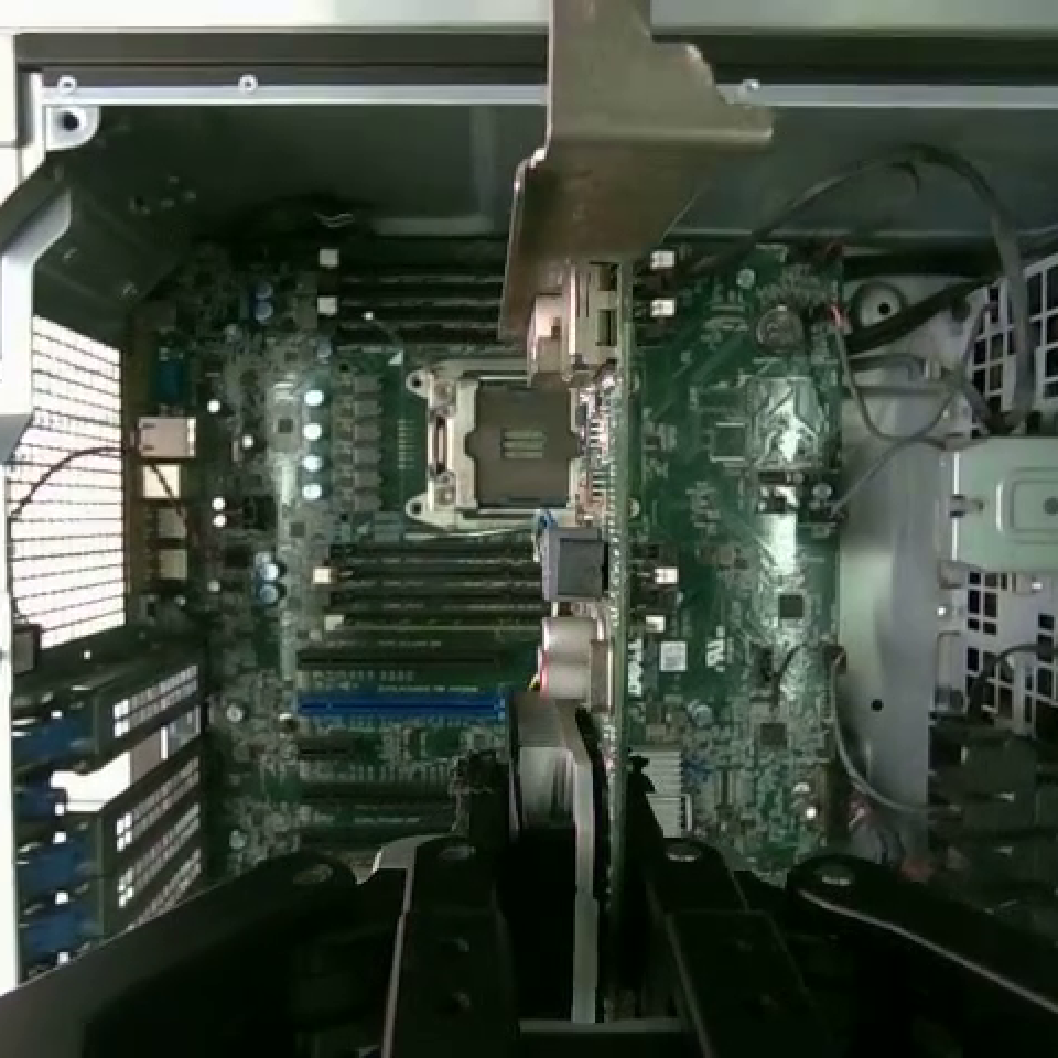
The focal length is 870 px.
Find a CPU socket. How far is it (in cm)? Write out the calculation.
Pixel: (501, 441)
Edge pixels: (492, 526), (495, 363)
Apparent span = √((495 − 492)² + (526 − 363)²) = 163 px
True span ≈ 7.2 cm
Depth = focal length × true span / apparent span = 870 × 7.2 / 163 = 38.4 cm
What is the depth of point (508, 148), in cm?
28.7
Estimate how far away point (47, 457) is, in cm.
28.8
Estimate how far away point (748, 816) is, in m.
0.393
